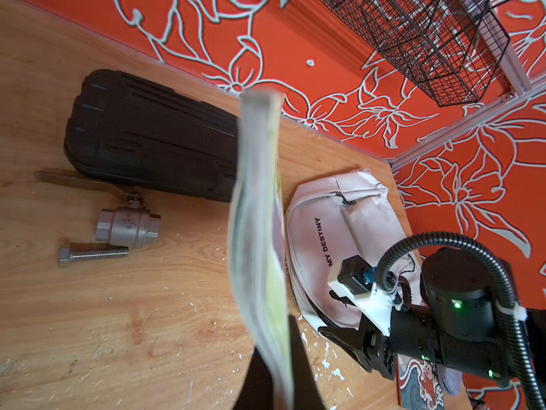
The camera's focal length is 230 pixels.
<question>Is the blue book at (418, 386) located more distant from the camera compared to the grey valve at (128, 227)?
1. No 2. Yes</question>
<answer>2</answer>
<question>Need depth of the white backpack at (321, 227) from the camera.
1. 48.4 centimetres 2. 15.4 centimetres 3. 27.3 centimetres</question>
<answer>1</answer>
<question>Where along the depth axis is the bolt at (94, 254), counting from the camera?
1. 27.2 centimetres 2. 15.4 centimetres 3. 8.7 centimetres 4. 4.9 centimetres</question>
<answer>1</answer>
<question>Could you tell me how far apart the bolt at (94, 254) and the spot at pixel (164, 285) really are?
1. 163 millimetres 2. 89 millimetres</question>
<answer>2</answer>
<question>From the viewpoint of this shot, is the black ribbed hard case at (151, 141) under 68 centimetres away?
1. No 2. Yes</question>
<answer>2</answer>
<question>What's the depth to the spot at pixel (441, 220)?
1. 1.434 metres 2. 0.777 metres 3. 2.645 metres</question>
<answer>2</answer>
